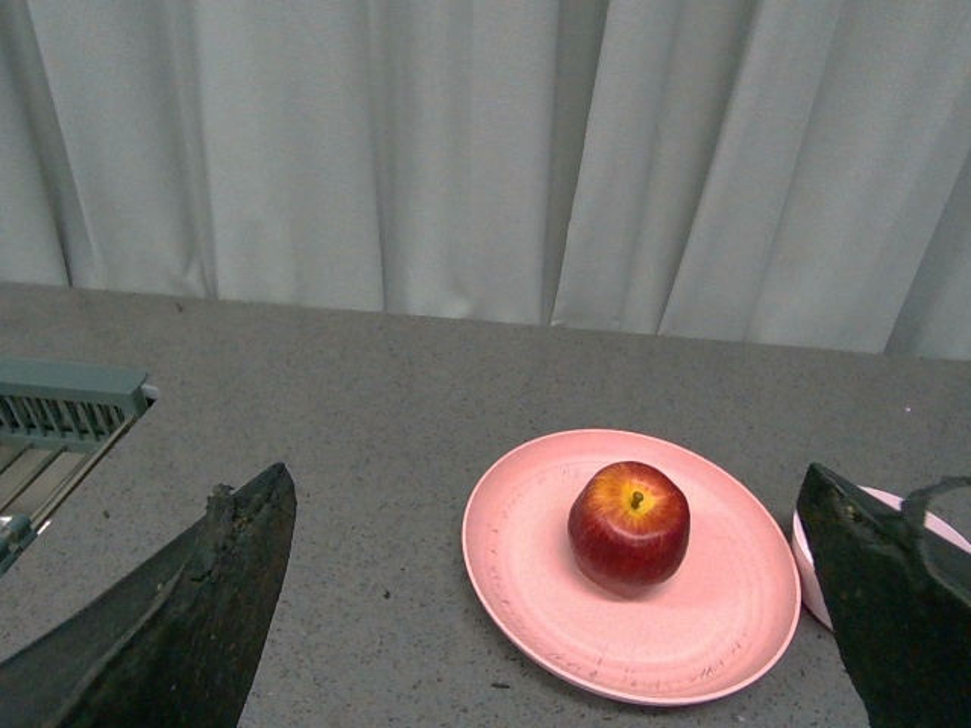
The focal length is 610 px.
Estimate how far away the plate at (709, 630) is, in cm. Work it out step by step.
True size ~ 22.4 cm
Edges: (466, 507), (794, 626)
Size in the image = sqrt((794 - 466)**2 + (626 - 507)**2) = 349 px
Depth = focal length * true size / size in the image = 610 * 22.4 / 349 = 39.2 cm
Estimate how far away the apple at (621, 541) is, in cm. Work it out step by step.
True size ~ 8.3 cm
Edges: (594, 582), (665, 476)
Size in the image = sqrt((665 - 594)**2 + (582 - 476)**2) = 128 px
Depth = focal length * true size / size in the image = 610 * 8.3 / 128 = 39.6 cm
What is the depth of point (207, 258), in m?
0.743
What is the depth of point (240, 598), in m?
0.080
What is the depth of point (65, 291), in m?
0.753
